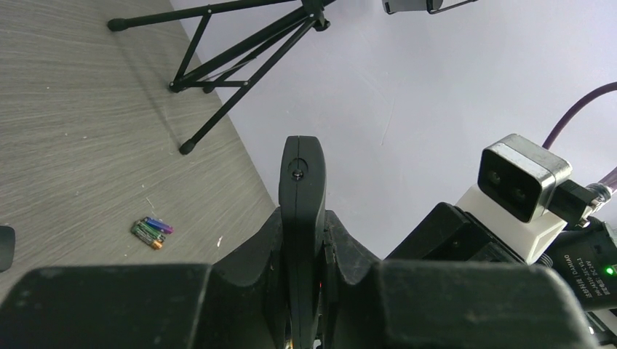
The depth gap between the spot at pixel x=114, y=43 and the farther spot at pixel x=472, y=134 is 24.7 cm.
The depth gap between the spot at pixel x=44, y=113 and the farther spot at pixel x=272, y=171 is 47.3 cm.
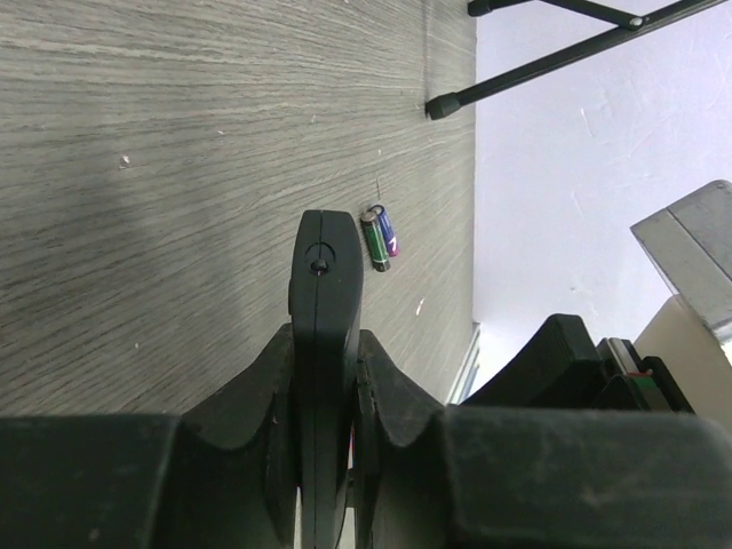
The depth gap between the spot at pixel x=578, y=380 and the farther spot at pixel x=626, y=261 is 50.9 cm.
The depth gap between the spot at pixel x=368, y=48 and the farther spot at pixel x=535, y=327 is 44.8 cm.
